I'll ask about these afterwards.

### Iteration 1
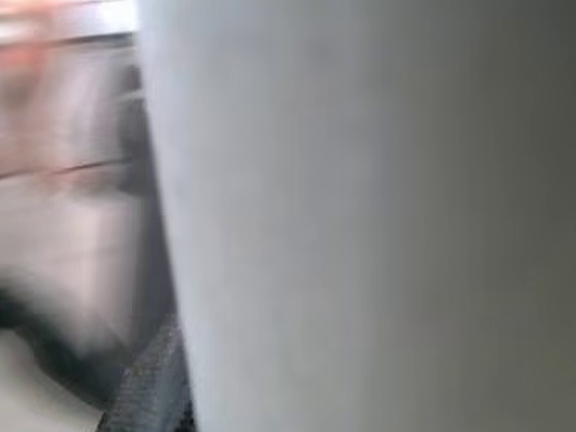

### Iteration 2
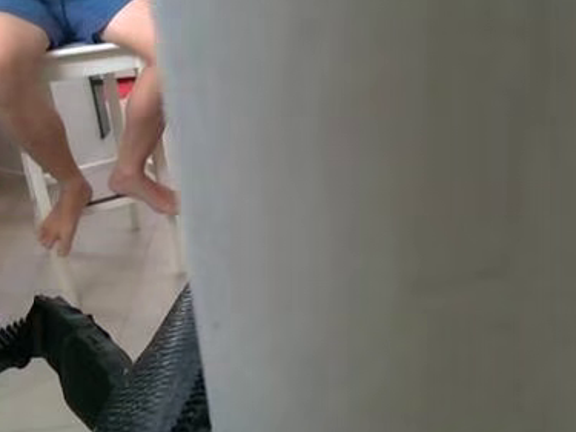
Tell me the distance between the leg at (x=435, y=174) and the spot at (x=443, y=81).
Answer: 0.3 in.

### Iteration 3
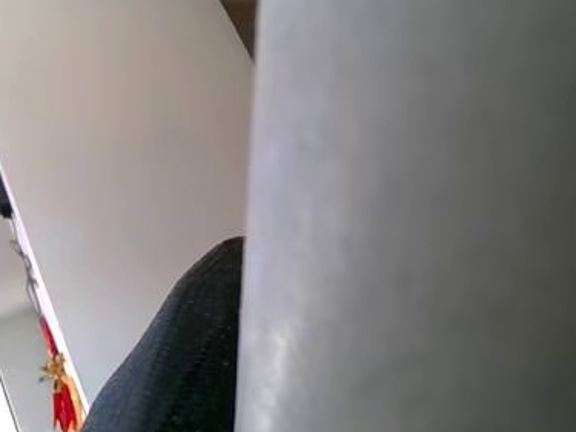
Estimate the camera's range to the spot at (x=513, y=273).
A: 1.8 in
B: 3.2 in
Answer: A
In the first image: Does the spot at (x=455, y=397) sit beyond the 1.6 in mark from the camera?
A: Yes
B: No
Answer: A
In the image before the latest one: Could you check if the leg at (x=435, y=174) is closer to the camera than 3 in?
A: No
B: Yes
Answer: B
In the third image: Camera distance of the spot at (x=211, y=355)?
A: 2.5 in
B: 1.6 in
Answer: A
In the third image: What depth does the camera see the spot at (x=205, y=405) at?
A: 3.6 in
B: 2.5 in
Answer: B
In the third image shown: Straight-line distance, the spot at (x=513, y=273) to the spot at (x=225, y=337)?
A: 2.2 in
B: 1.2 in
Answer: B
